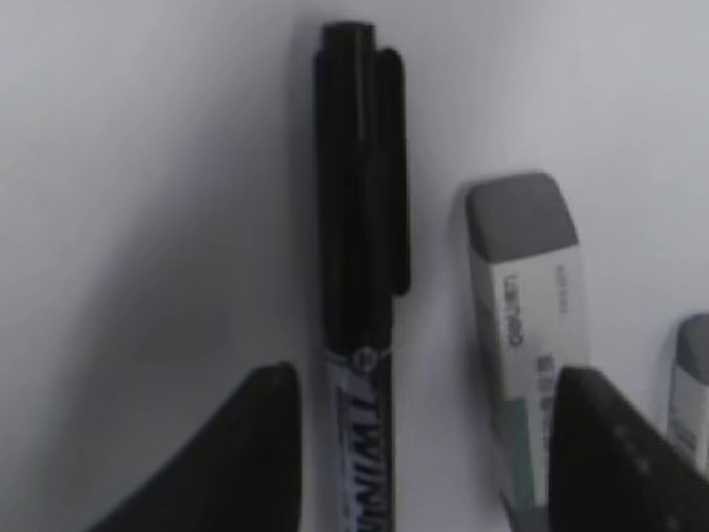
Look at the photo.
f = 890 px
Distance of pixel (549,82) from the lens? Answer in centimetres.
13.9 cm
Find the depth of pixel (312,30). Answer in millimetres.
128 mm
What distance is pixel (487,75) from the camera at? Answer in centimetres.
13.6 cm
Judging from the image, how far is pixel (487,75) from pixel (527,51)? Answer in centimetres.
0.7 cm
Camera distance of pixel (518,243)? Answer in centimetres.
13.8 cm
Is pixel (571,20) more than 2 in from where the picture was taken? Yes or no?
Yes
